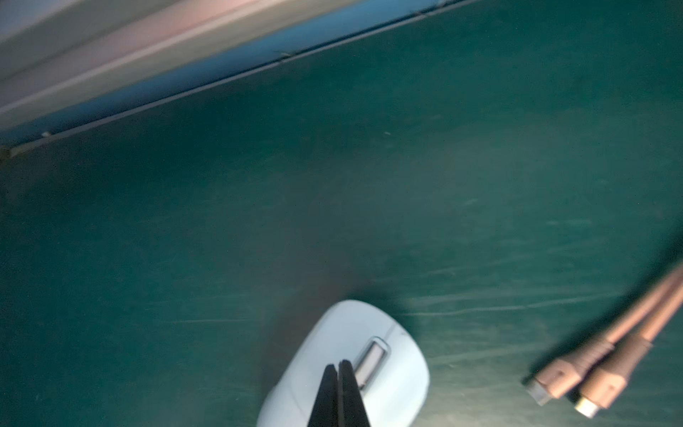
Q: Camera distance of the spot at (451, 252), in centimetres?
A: Estimated at 12.3 centimetres.
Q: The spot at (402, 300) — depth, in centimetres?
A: About 12.9 centimetres from the camera.
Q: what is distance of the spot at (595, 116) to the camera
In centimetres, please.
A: It's roughly 10.8 centimetres from the lens.
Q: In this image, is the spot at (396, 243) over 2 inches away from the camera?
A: Yes
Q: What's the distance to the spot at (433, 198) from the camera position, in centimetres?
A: That's 12.6 centimetres.
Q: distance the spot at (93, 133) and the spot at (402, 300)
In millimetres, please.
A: roughly 279 millimetres
